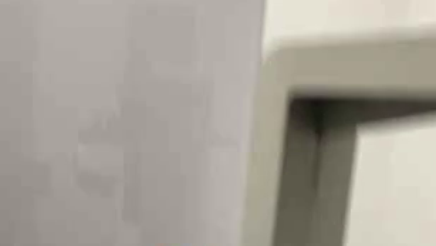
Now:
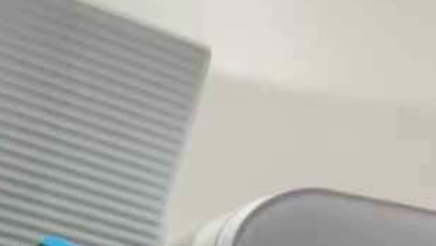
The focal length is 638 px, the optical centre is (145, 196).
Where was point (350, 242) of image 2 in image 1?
out of view
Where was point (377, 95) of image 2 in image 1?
out of view
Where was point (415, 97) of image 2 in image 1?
out of view
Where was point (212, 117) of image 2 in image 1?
out of view
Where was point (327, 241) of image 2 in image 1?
out of view
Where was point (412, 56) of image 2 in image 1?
out of view
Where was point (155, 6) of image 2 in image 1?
out of view
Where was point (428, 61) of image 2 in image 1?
out of view
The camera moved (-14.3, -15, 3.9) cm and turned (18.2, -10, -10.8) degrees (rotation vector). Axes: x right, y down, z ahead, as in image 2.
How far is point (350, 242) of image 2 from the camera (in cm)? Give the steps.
Same point in image 1: out of view, so can't triangulate
Depth by eye ≈ 29.5 cm
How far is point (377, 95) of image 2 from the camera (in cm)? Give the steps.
Same point in image 1: out of view, so can't triangulate
Depth by eye ≈ 46.8 cm
